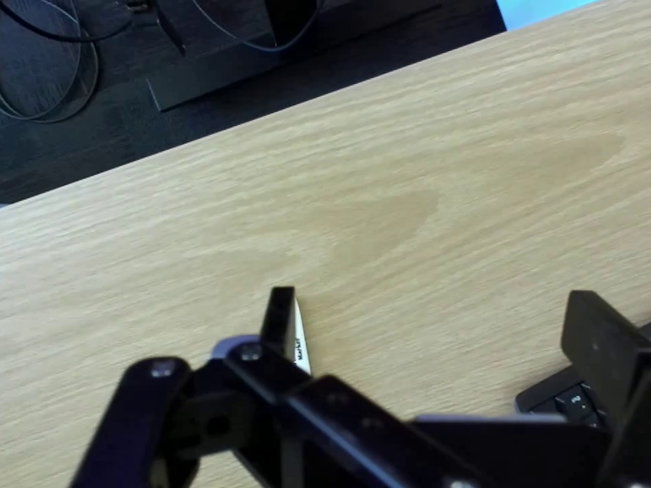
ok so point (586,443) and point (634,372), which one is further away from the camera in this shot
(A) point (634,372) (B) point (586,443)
A
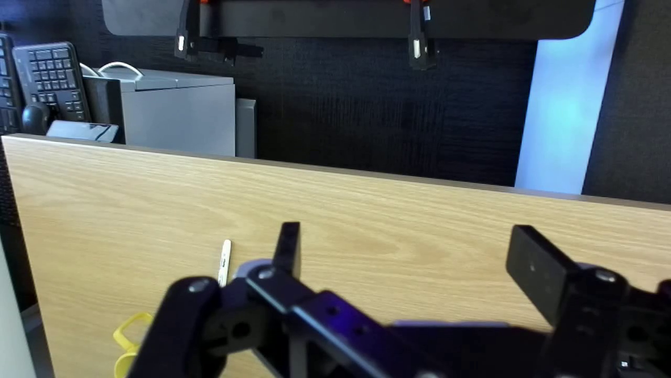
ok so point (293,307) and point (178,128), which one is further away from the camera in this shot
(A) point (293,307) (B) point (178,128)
B
